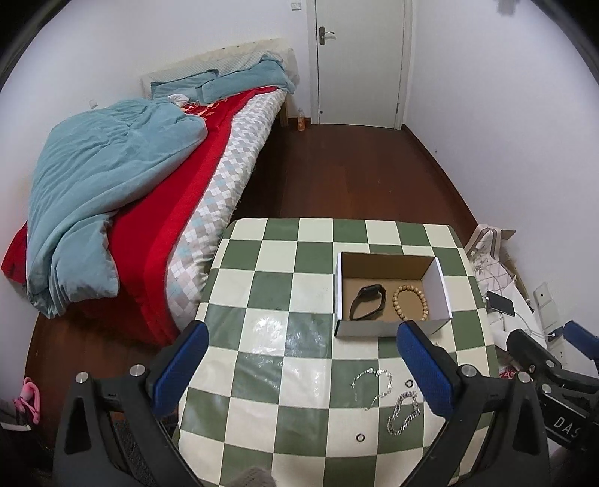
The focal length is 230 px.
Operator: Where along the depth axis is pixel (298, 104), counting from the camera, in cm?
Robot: 190.9 cm
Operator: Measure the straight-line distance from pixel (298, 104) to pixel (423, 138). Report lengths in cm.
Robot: 122.2 cm
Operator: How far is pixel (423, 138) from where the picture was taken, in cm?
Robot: 160.6 cm
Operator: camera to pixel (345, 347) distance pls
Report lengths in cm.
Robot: 34.6 cm
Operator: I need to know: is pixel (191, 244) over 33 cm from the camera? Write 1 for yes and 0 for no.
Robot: 1
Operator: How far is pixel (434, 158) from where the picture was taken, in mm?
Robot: 1484 mm
